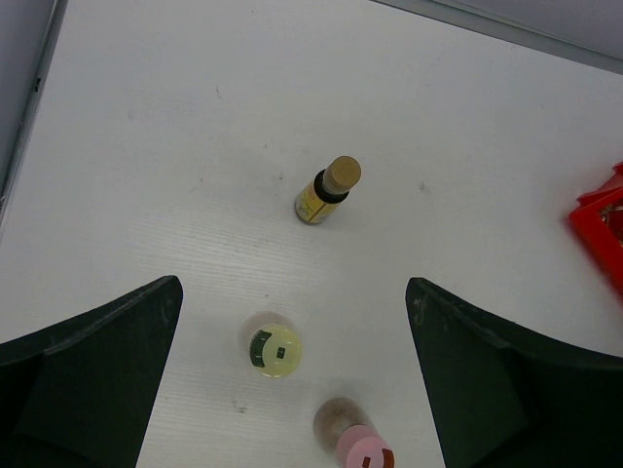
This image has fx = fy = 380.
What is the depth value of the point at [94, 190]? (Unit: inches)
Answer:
16.9 inches
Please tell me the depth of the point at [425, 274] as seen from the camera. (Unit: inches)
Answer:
19.3 inches
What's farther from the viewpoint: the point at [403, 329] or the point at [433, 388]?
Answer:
the point at [403, 329]
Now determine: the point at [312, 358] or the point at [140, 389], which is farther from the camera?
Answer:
the point at [312, 358]
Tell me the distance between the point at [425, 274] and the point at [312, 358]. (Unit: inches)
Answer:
7.0 inches
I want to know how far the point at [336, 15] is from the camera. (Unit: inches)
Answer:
20.4 inches
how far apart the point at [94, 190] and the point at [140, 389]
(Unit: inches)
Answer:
15.1 inches
